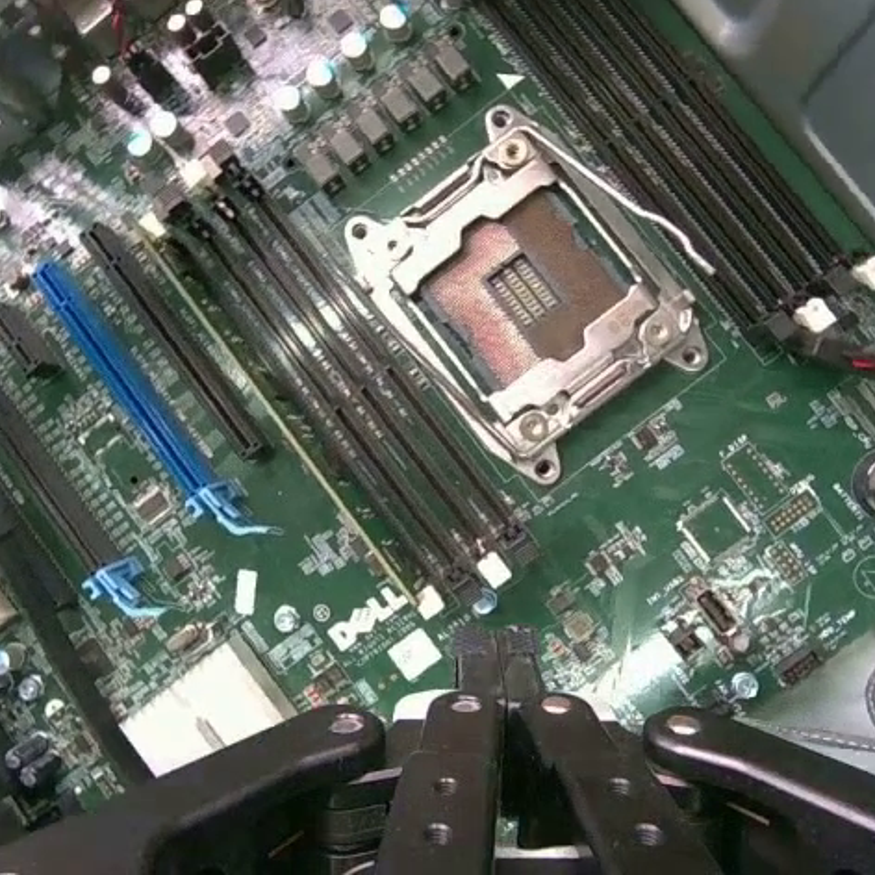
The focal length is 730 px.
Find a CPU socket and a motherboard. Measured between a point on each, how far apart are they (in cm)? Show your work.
CPU socket: pixel (516, 280), depth ≈ 22.4 cm
Motherboard: pixel (367, 314), depth ≈ 22.9 cm
Offset in the image plane ≈ 4.7 cm
Depth offset = 22.9 - 22.4 = 0.5 cm
Distance = sqrt(offset in the image plane^2 + depth offset^2) = sqrt(4.7^2 + 0.5^2) = 4.7 cm
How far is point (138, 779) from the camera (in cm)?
22.9
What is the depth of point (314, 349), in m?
0.23
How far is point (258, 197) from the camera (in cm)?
22.9
